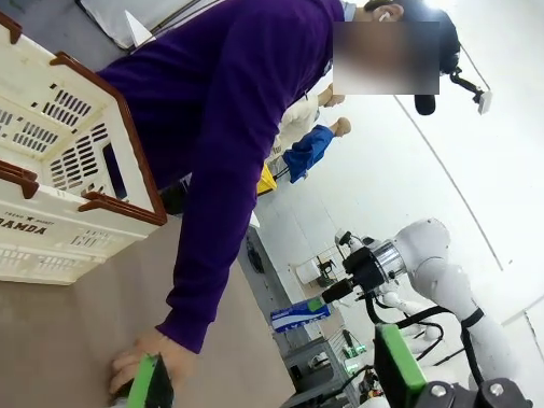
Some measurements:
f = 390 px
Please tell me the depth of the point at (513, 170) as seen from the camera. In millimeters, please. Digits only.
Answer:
3369
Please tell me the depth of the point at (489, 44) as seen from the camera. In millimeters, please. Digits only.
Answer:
3448
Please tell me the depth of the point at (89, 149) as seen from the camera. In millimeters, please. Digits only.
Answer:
555
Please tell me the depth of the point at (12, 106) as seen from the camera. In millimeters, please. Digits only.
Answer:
453
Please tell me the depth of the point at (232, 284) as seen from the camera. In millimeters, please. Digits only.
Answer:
1075
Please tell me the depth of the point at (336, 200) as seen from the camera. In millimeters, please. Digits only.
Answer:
3855
